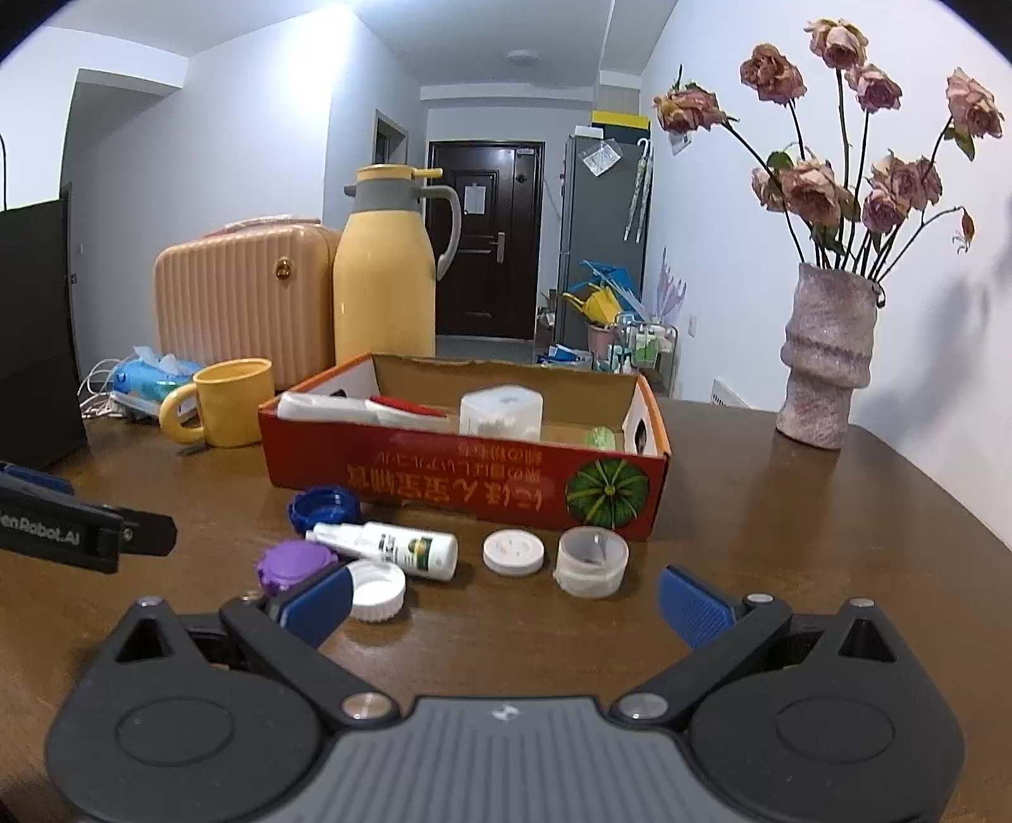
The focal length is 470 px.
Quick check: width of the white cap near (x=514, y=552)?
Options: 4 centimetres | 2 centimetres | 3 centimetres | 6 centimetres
4 centimetres
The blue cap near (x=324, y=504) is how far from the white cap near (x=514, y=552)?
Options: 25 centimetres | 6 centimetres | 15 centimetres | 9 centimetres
15 centimetres
